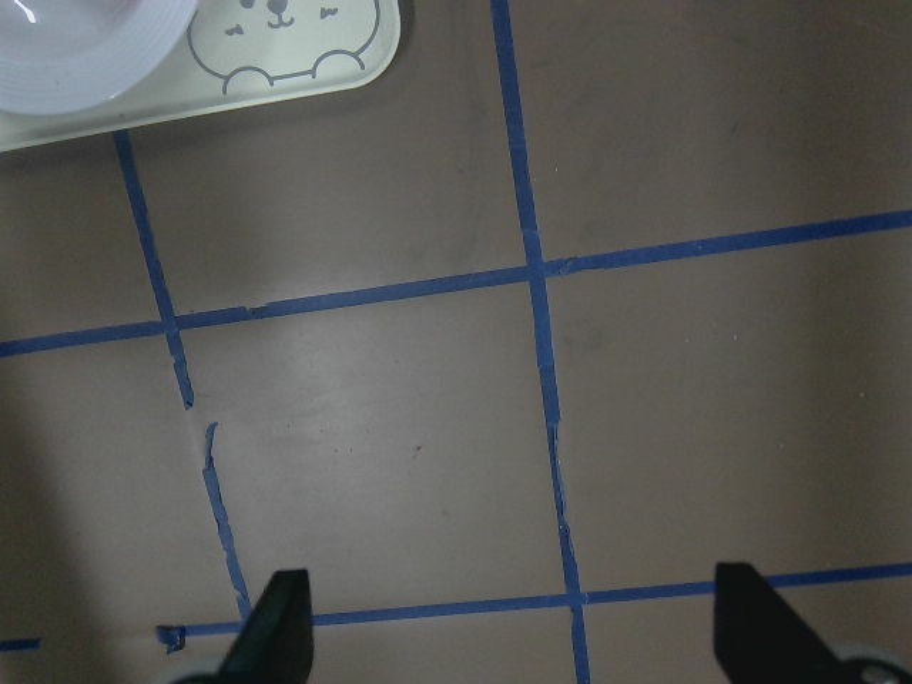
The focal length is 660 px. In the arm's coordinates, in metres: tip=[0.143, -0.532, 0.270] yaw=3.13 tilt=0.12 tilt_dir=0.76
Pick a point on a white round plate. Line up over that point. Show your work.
White round plate: at (71, 53)
Spot straight below the gripper: (514, 348)
Error right in the image ~ -0.259 m
Error up in the image ~ 0.188 m
Image right, in the arm's axes = (cos(yaw), sin(yaw)) = (cos(3.13), sin(3.13)) = (-1.000, 0.012)
Image up, in the arm's axes = (-sin(yaw), cos(yaw)) = (-0.012, -1.000)
Move = error right * image right + error up * image up = -0.259 * (-1.000, 0.012) + 0.188 * (-0.012, -1.000) = (0.257, -0.191) m
Target = tip + move = (0.143, -0.532) + (0.257, -0.191) = (0.400, -0.723) m
Distance to move = sqrt(0.257**2 + (-0.191)**2) = 0.320 m
Lined up already (within 0.02 m)? 0.320 >= 0.02, so no
